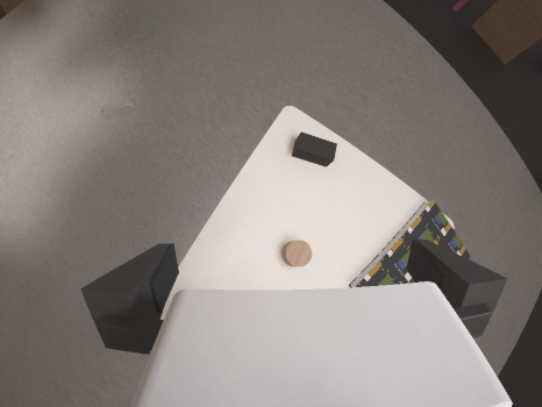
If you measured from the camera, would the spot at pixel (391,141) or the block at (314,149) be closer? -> The block at (314,149).
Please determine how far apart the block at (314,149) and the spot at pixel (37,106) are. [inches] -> 19.1 inches.
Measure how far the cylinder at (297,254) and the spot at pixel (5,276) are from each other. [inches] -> 18.6 inches.
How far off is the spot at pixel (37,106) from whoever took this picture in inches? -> 16.3 inches.
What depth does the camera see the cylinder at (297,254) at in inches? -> 16.6 inches.
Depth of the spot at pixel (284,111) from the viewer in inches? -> 19.4 inches.
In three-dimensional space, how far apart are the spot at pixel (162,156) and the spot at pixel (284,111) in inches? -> 8.2 inches.
